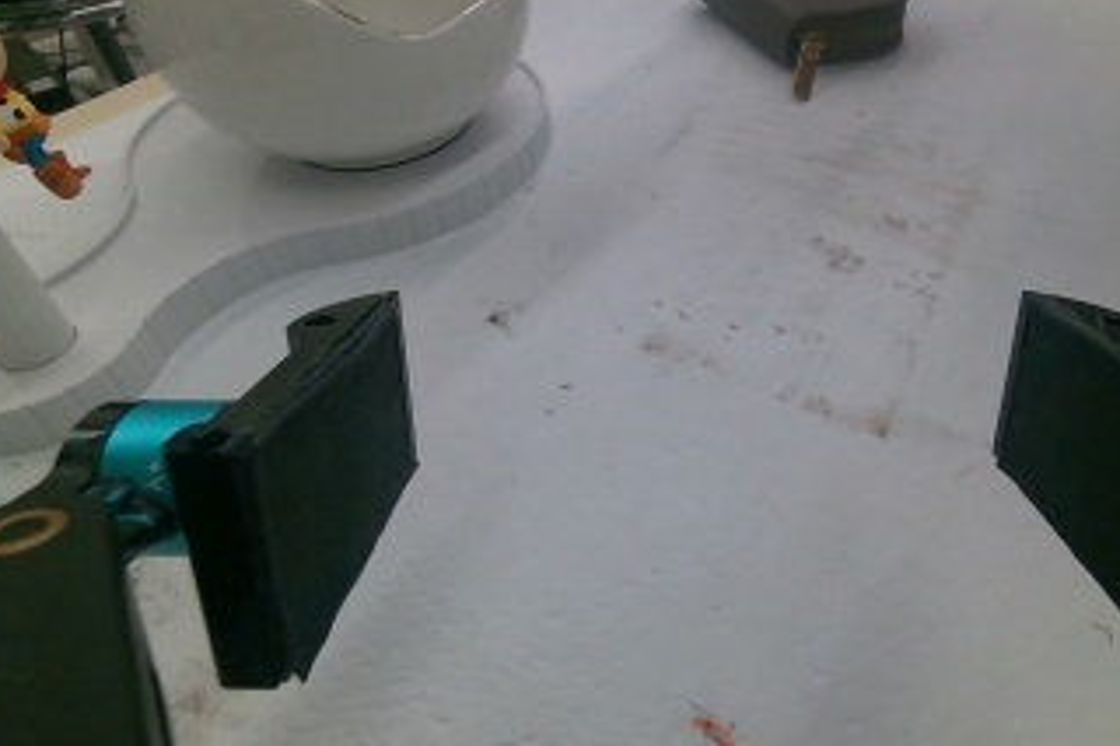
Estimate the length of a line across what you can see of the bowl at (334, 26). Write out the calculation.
Actual size ≈ 12.2 cm
Edge pixels: (138, 36), (523, 36)
Size in the image = 523 − 138 = 385 px
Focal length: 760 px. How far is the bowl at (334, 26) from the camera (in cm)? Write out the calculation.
Depth = focal length × actual size ÷ size in the image = 760 × 12.2 ÷ 385 = 24.1 cm
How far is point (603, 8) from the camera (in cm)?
44.7
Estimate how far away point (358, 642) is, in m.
0.16
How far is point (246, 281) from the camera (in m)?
0.25
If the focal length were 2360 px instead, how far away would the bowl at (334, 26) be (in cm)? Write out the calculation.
Depth = focal length × actual size ÷ size in the image = 2360 × 12.2 ÷ 385 = 74.8 cm
